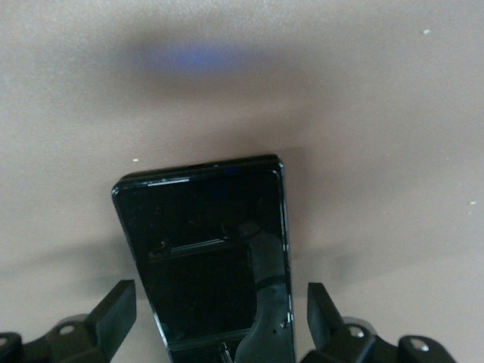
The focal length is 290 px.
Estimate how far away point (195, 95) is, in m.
0.113
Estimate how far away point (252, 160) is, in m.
0.121
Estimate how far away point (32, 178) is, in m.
0.123
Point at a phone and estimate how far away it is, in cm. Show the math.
Location: (206, 224)
Edge pixels: (137, 268), (288, 258)
Size in the image = √((288 − 137)² + (268 − 258)²) = 151 px
True size ≈ 7.0 cm
Distance = focal length × true size / size in the image = 290 × 7.0 / 151 = 13.4 cm
